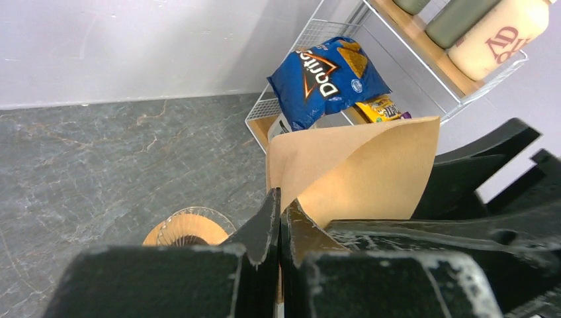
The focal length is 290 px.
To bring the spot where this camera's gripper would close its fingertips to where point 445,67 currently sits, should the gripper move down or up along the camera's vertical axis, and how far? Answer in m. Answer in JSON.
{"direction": "up", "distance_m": 0.163}

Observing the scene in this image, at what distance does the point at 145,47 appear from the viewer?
21.38 inches

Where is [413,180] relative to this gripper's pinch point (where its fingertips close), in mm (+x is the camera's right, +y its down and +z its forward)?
(73, -7, 9)

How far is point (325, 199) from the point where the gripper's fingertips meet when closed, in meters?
0.02

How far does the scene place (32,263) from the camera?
39.6cm

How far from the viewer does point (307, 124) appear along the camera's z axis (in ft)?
1.80

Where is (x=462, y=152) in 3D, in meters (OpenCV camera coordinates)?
(0.116, -0.005, 0.185)

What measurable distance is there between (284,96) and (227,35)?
0.20 meters

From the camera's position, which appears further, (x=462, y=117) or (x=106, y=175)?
(x=462, y=117)

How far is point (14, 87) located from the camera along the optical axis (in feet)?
1.56

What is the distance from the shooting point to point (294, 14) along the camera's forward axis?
681 mm

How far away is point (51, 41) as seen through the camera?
44.8 centimetres

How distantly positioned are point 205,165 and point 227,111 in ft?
0.62

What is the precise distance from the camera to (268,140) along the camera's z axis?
0.74m

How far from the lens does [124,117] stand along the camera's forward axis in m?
0.59

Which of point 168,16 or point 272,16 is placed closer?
point 168,16

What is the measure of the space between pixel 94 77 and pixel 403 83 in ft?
2.12

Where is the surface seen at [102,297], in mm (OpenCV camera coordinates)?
(-19, 15, 30)

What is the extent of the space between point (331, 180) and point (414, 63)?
0.59m

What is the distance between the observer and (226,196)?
0.61 metres

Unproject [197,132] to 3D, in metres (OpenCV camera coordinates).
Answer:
(-0.204, -0.064, 0.666)

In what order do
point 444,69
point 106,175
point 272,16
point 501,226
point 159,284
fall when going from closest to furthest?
1. point 159,284
2. point 501,226
3. point 444,69
4. point 106,175
5. point 272,16

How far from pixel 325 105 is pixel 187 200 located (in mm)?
324

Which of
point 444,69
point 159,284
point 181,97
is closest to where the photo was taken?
point 159,284

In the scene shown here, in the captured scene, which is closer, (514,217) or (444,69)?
(514,217)

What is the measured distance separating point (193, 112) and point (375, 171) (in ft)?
2.01

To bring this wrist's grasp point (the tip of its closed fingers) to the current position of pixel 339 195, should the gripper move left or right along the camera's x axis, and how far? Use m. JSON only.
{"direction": "right", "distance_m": 0.031}
